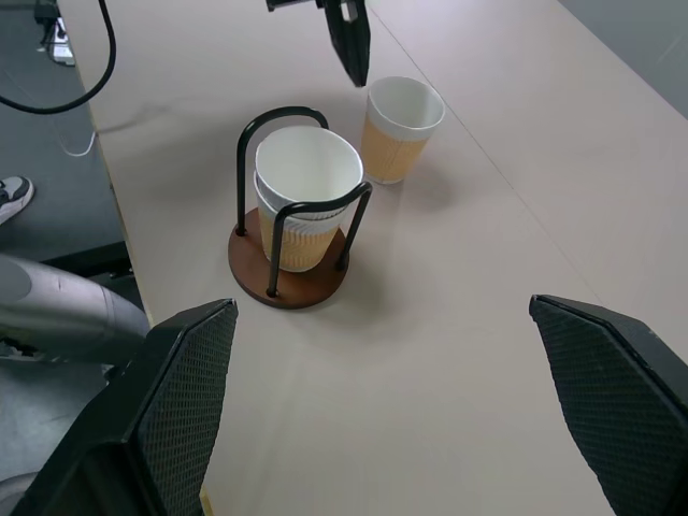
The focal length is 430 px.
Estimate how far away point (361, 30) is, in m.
0.35
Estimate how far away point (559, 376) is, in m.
0.09
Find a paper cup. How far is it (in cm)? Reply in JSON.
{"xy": [404, 113], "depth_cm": 41.8}
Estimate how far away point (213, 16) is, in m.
0.52
